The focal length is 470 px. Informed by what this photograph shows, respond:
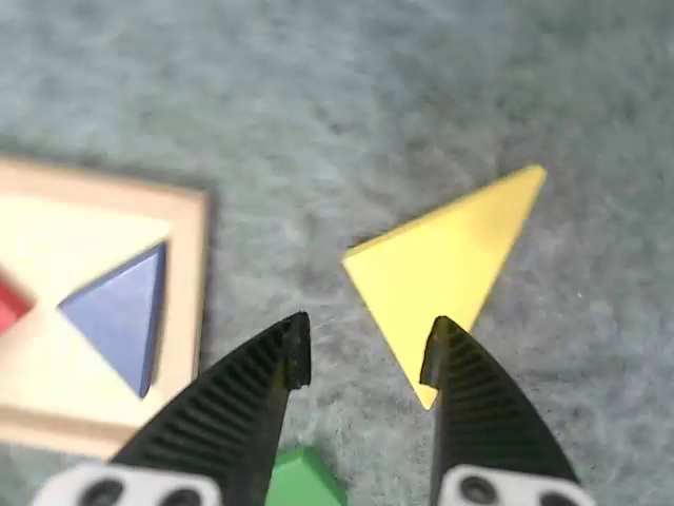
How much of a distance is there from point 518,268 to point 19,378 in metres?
0.195

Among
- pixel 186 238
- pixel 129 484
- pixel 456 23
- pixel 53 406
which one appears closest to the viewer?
pixel 129 484

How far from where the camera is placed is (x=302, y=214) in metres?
0.159

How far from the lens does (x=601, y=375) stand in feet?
0.603

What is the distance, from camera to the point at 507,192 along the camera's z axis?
0.150 meters

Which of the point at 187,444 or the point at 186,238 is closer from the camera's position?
the point at 187,444

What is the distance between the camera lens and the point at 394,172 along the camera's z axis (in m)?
0.153

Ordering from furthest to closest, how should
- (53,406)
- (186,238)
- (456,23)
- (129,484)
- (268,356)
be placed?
(53,406)
(186,238)
(456,23)
(268,356)
(129,484)

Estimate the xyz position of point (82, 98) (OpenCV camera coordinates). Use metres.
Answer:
(-0.081, -0.047, 0.146)

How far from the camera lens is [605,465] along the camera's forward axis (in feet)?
0.665

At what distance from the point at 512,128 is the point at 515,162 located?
0.011m

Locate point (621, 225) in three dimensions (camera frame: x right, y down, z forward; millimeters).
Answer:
(91, -9, 159)

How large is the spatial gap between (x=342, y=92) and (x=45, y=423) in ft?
0.581

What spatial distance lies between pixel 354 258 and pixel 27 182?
0.347 ft

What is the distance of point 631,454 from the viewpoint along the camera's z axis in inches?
7.87

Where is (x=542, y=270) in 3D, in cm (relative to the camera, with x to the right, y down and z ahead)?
(6.8, 0.6, 16.6)

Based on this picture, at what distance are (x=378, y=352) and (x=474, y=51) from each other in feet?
0.356

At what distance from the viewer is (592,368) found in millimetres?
183

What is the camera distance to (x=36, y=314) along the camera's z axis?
17.5 centimetres

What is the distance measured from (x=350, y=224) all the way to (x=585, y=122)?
0.079 m

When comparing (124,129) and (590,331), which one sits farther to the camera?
(590,331)

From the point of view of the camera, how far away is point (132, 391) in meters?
0.189
